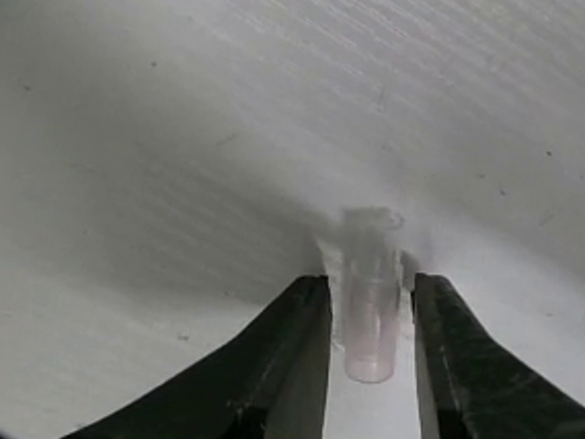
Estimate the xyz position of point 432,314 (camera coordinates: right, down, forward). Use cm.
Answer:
(2.1, 1.4, 11.7)

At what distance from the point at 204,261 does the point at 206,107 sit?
1.14 inches

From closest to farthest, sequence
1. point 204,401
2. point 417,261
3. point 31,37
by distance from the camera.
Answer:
point 204,401, point 31,37, point 417,261

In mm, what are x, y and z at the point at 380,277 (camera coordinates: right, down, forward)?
(17, 11, 151)

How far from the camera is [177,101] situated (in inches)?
5.17

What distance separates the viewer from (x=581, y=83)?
13.4cm

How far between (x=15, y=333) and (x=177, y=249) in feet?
0.11

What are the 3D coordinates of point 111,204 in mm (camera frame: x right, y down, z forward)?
(-30, -3, 139)

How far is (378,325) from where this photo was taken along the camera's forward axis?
0.512 feet

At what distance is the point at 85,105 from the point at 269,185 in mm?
32

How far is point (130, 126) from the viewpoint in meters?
0.13

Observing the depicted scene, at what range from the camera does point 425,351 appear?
0.10 m

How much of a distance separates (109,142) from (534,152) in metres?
0.07

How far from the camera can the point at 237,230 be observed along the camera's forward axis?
0.14 metres

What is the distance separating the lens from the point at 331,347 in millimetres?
159

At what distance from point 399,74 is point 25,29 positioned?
0.189 feet

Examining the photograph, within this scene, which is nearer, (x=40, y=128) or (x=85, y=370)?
(x=40, y=128)

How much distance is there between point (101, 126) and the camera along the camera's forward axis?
13.2cm

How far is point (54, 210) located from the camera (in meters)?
0.14

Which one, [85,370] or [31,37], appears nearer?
[31,37]

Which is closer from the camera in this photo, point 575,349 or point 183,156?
point 183,156

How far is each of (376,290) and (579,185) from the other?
0.04 metres

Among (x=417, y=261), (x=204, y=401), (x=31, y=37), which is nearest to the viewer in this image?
(x=204, y=401)
